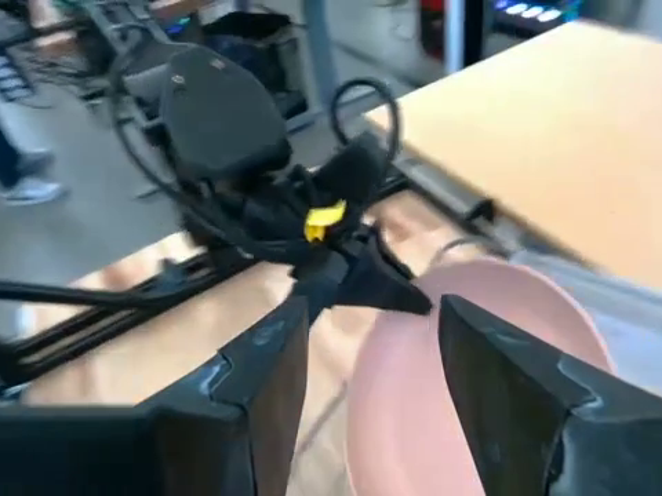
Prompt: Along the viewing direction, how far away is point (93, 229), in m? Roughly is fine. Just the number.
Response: 2.19

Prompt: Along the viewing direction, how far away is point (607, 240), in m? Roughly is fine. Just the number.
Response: 0.70

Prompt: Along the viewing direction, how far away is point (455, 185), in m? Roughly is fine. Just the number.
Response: 0.86

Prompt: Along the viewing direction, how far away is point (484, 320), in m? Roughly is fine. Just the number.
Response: 0.09

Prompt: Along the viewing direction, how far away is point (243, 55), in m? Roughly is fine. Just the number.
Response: 2.58

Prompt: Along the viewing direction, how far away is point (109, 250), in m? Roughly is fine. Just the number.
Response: 2.06

